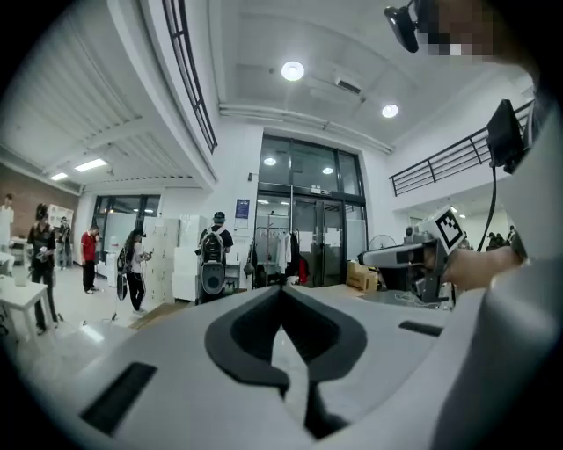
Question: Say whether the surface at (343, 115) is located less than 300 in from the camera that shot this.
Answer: Yes.

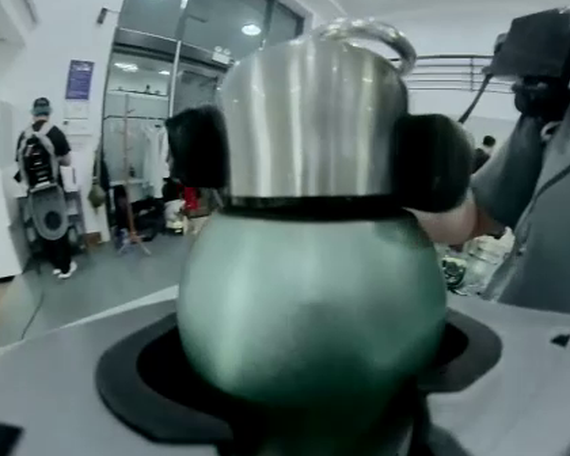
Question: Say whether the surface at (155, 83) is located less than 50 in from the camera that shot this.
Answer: No.

